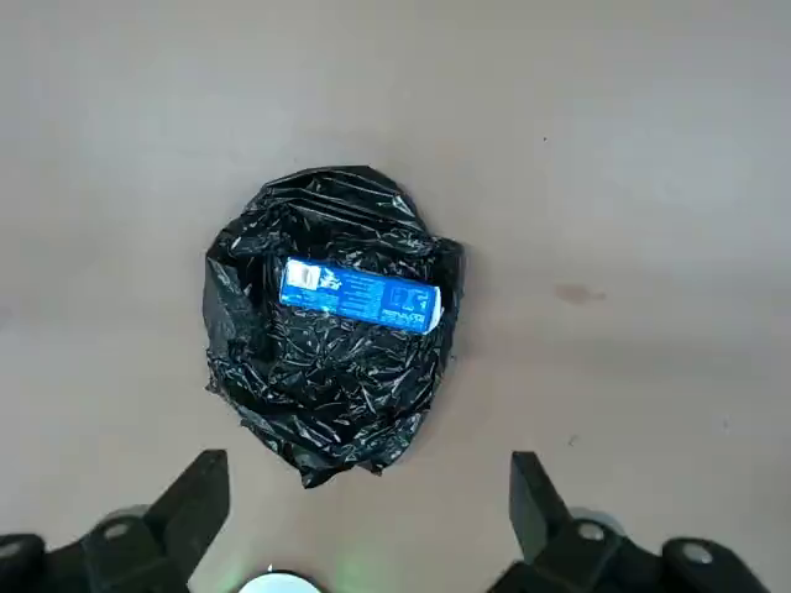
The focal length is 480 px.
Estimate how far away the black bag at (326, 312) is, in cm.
57.5
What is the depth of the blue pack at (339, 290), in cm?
54.8
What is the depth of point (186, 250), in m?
0.615
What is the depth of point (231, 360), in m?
0.621
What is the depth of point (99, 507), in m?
0.701
